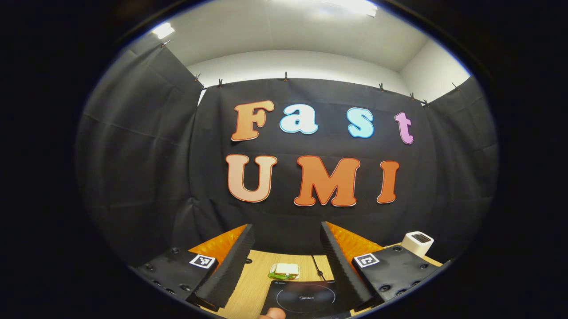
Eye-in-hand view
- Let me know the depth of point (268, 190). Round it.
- about 77 centimetres
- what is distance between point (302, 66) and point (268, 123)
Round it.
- about 84 centimetres
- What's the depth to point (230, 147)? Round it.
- about 86 centimetres
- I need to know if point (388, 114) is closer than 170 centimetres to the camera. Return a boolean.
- true
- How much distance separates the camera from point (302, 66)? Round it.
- about 106 centimetres
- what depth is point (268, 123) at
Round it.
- about 87 centimetres
